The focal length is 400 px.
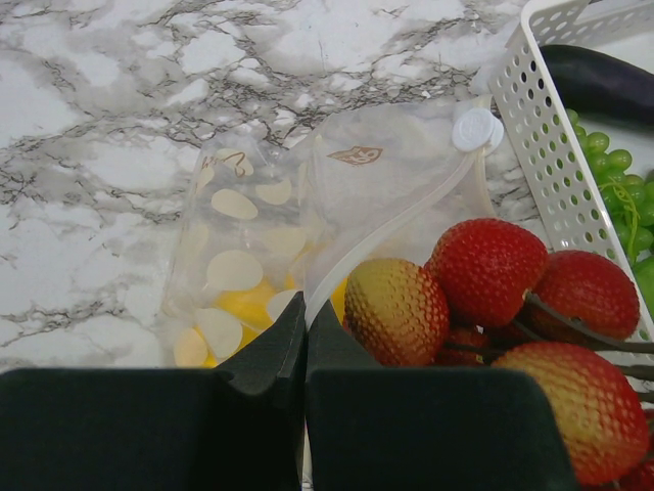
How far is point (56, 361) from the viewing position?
1.074 ft

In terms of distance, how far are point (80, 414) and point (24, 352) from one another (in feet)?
1.263

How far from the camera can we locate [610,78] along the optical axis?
32.2cm

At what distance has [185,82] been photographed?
36.1 centimetres

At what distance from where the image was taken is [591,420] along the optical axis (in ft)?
0.320

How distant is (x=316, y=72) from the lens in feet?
1.202

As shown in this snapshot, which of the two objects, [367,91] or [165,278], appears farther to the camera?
[367,91]

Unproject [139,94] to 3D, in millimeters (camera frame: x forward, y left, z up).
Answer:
(359, 173, 141)

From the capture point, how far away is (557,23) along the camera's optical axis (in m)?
0.313

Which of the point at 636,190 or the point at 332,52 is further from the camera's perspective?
the point at 332,52

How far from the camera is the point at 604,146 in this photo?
1.085ft

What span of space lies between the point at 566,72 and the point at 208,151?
0.306 m

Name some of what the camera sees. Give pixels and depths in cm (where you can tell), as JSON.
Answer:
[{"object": "eggplant", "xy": [597, 82], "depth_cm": 32.1}, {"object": "basket", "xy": [543, 123], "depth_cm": 30.2}, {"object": "zipper", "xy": [404, 218]}]

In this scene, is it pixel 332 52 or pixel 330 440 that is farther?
pixel 332 52

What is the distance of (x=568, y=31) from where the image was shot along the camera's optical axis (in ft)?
1.087

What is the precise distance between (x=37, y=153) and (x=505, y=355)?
1.324 feet

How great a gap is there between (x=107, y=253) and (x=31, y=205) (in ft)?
0.265

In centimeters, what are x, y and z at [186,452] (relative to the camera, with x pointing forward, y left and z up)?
(3.0, 1.1, -1.5)
